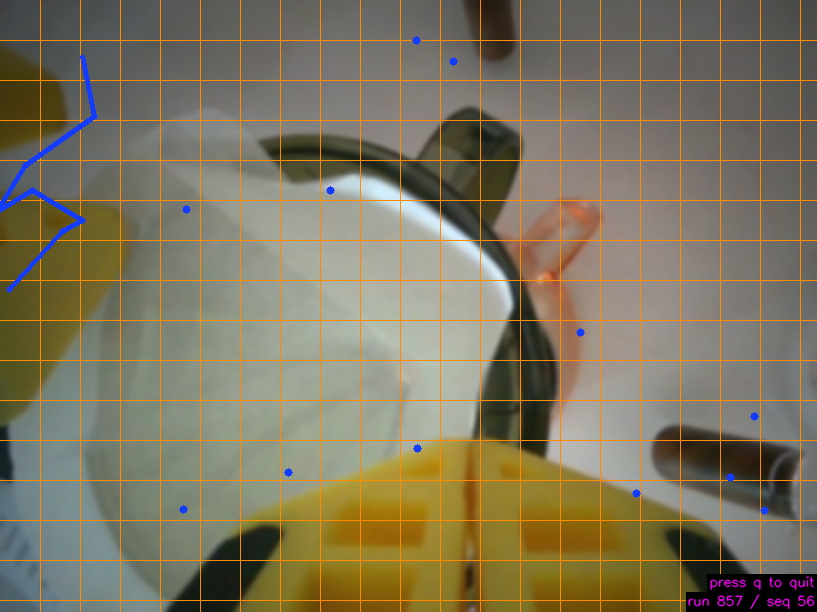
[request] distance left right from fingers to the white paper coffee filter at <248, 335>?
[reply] 5.0 centimetres to the left.
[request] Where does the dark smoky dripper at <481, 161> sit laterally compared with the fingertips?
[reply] 0.2 centimetres to the right.
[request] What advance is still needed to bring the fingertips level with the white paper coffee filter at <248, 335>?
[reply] 3.7 centimetres.
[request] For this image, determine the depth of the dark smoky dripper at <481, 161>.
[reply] 12.1 centimetres.
